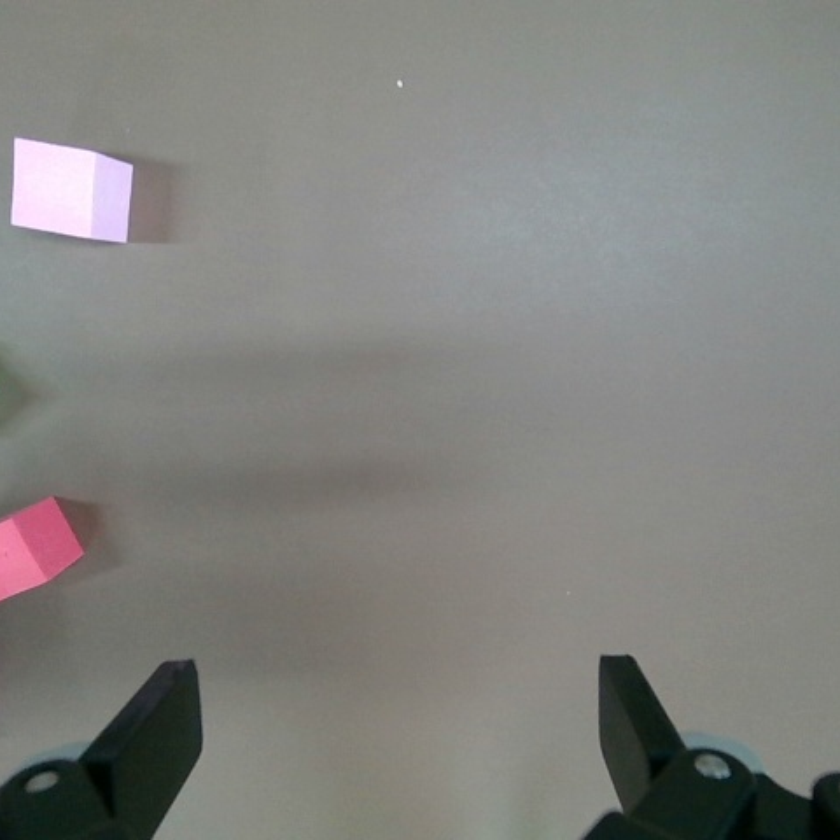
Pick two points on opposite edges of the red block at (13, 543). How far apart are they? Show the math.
Physical size ≈ 6.0 cm
Edge pixels: (3, 520), (34, 587)
Size in pixels = sqrt((34 - 3)^2 + (587 - 520)^2) = 74 px
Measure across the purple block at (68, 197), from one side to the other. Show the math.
Physical size ≈ 6.2 cm
Edge pixels: (63, 234), (77, 149)
Size in pixels = sqrt((77 - 63)^2 + (234 - 149)^2) = 86 px
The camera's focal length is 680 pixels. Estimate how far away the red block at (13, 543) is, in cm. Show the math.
Distance = focal length * physical size / size in pixels = 680 * 6.0 / 74 = 55.1 cm
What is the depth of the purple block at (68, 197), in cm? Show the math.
Distance = focal length * physical size / size in pixels = 680 * 6.2 / 86 = 49.0 cm
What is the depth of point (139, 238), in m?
0.556
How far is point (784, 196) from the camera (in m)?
0.543
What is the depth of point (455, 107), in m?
0.533
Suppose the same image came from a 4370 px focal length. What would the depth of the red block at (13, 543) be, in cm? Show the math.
Distance = focal length * physical size / size in pixels = 4370 * 6.0 / 74 = 354.3 cm
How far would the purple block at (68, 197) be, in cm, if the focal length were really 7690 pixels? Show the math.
Distance = focal length * physical size / size in pixels = 7690 * 6.2 / 86 = 554.4 cm
